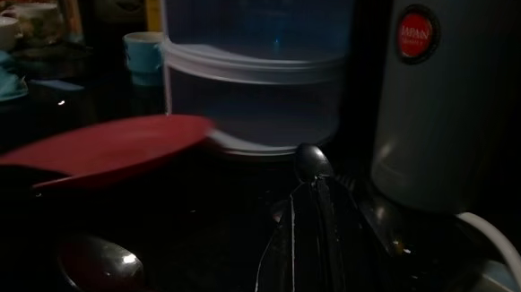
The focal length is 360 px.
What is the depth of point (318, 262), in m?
0.072
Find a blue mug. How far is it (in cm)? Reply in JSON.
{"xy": [144, 57], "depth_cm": 59.2}
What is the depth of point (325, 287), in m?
0.068
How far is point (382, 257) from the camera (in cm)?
7.5
